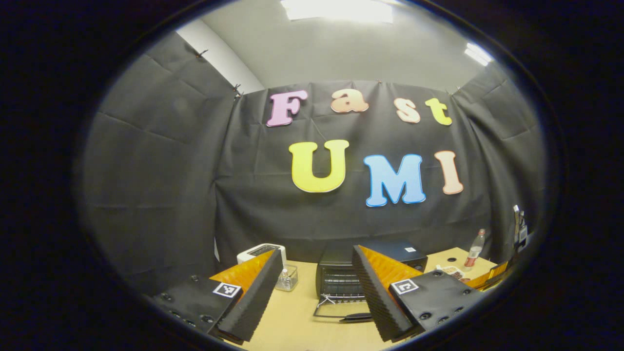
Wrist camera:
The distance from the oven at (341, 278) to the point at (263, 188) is 0.692 m.
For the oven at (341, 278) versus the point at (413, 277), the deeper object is the oven at (341, 278).
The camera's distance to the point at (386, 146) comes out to 0.856 m.
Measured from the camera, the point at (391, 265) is 0.095 m away.
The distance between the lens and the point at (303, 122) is 0.984 m.
